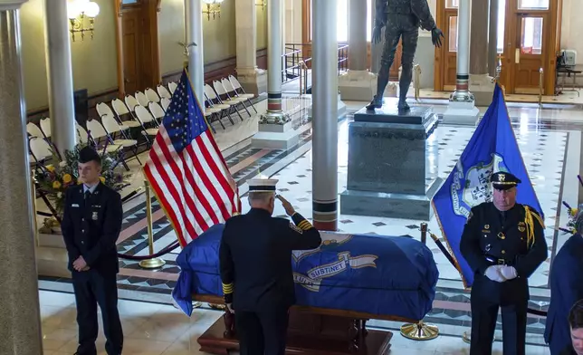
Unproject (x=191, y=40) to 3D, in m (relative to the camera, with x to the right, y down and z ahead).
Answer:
(-1.36, -1.87, 12.25)

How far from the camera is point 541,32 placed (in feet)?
74.7

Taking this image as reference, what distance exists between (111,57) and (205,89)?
2.69 meters

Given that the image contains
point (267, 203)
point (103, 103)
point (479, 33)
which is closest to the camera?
point (267, 203)

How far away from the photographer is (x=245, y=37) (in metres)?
21.5

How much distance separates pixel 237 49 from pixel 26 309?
1744 centimetres

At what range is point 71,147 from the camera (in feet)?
31.2

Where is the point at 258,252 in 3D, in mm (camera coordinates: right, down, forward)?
(-205, 463, 5566)

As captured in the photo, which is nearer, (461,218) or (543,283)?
(461,218)

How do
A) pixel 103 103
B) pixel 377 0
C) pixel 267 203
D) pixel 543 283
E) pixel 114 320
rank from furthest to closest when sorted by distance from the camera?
1. pixel 103 103
2. pixel 377 0
3. pixel 543 283
4. pixel 114 320
5. pixel 267 203

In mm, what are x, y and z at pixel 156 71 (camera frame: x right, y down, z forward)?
(-2606, -2031, 17297)

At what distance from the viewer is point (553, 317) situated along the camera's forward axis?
17.3 feet

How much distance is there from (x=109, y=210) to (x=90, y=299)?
716 mm

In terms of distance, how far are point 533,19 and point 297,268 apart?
18.0 m

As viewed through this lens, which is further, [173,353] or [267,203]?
[173,353]

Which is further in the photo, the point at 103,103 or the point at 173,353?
the point at 103,103

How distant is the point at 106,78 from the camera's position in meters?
15.6

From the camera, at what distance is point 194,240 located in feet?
23.1

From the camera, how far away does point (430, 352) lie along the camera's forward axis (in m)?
7.11

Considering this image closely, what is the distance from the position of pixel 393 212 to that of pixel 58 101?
4385mm

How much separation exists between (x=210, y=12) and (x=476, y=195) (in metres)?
13.9

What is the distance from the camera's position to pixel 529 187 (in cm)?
668

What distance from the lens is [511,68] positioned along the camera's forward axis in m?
23.0
